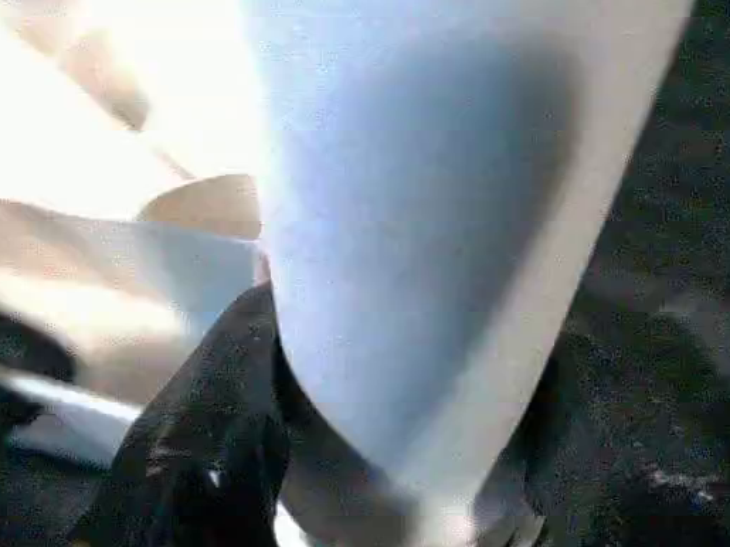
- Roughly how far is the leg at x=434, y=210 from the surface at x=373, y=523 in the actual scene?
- 6.1 cm
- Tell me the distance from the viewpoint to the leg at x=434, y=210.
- 5.5 cm
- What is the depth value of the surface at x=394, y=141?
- 5.1 cm
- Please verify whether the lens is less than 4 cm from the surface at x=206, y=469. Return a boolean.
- false
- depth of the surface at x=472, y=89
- 4.8 cm
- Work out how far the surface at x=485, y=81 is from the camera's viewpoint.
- 4.7 cm
